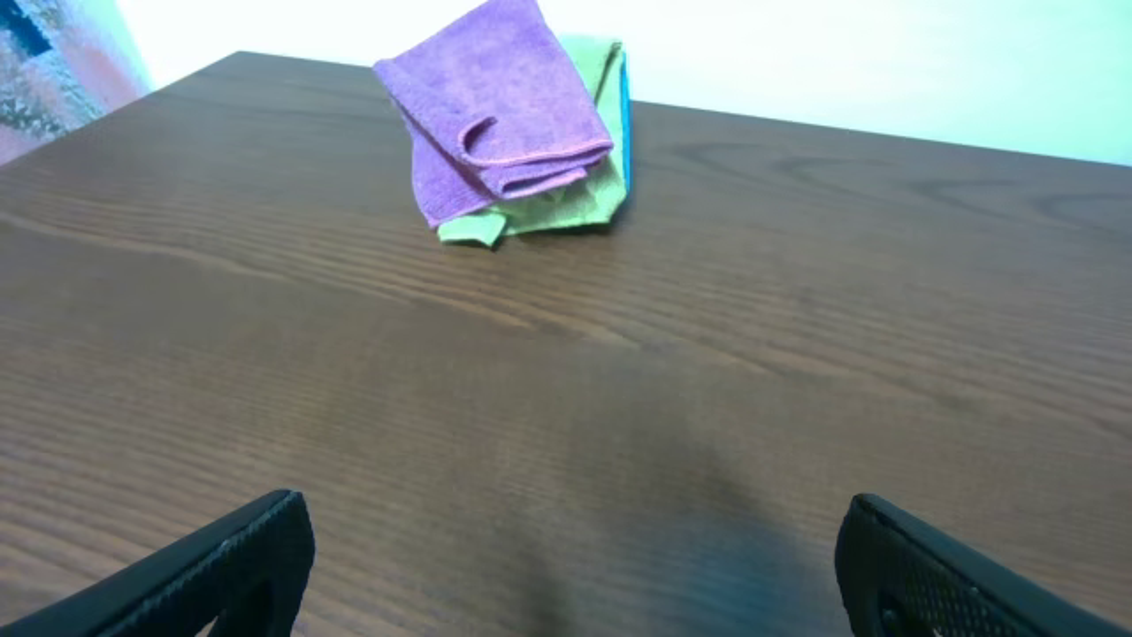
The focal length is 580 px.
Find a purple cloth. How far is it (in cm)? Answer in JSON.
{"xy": [508, 133], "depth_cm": 34.0}
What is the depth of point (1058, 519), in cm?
25.7
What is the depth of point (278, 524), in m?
0.086
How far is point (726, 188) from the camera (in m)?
0.463
